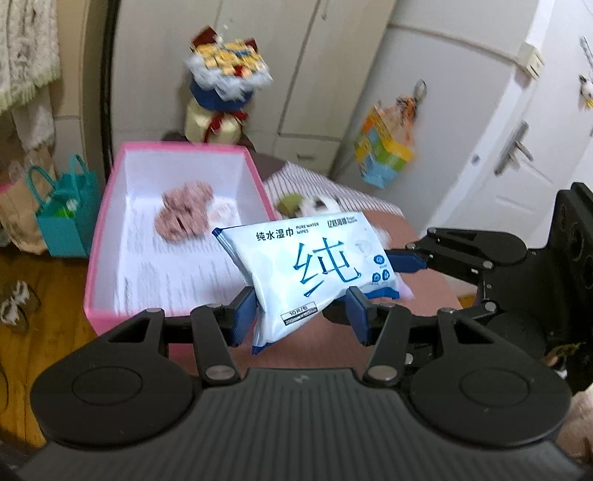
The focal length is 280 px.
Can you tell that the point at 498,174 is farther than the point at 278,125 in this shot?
No

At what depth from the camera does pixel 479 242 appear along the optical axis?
18.3cm

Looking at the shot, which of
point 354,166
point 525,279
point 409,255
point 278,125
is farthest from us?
point 354,166

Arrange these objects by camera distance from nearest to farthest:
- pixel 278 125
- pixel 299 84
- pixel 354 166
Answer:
pixel 299 84
pixel 278 125
pixel 354 166

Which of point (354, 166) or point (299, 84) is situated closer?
point (299, 84)

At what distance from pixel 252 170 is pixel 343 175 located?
103.5cm

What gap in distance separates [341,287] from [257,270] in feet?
0.173

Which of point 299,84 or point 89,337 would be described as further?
point 299,84

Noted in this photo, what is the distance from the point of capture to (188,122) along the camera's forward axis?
82.0 centimetres

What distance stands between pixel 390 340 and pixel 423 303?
1.419 ft

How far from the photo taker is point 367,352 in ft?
1.130

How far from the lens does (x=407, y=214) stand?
0.957m

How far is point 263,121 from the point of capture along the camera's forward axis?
42.85 inches

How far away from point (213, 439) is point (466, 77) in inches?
39.10

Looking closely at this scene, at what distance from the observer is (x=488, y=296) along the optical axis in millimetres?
143

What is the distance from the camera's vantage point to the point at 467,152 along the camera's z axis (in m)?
0.712

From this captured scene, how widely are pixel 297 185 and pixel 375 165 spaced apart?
456 millimetres

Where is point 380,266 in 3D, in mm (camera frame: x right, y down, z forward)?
(56, 26, 182)

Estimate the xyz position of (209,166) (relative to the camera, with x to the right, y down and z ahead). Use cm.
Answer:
(-14.6, -10.1, 42.5)

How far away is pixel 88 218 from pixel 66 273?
326 mm

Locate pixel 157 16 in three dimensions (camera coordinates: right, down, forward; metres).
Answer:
(-0.468, -0.700, 0.615)

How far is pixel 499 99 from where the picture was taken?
576 mm

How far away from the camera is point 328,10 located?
81.3 cm
